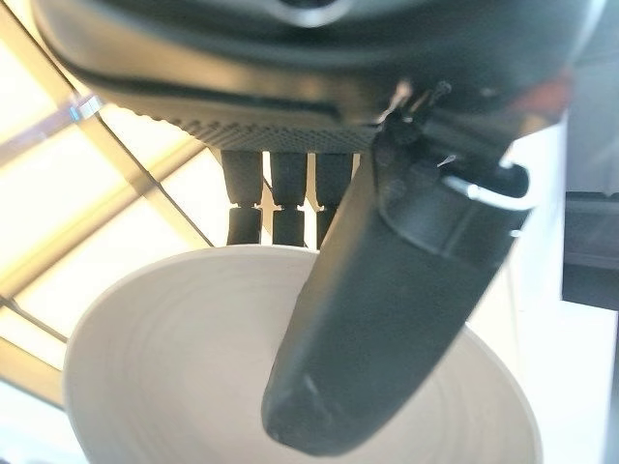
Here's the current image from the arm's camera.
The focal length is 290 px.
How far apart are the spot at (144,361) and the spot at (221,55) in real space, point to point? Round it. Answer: 13 centimetres
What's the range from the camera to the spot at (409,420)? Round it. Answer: 12 centimetres
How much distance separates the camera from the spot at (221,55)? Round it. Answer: 4 centimetres
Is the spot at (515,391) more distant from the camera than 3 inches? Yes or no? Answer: yes
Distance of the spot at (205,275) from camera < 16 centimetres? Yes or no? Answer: yes
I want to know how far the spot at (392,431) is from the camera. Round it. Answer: 13 centimetres
